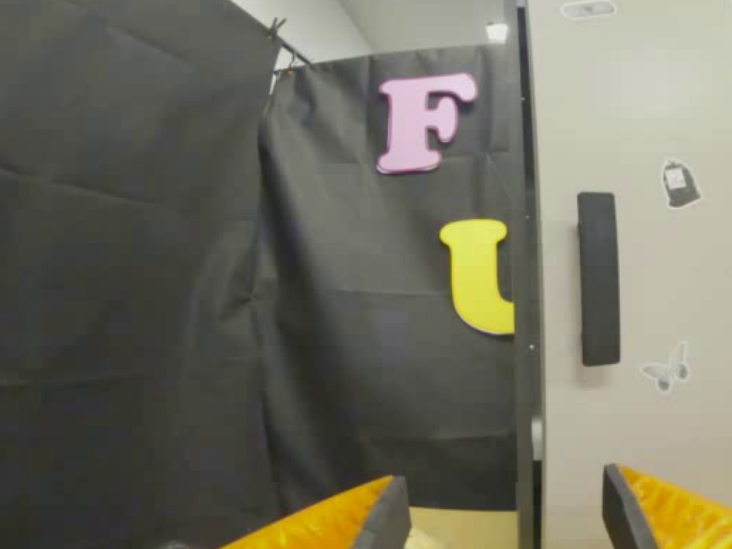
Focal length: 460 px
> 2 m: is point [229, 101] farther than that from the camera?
nope
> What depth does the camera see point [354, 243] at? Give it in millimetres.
1147
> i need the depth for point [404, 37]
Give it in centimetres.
285
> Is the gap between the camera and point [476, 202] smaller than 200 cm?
yep
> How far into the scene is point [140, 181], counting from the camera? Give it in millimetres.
873
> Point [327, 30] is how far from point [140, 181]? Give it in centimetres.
199
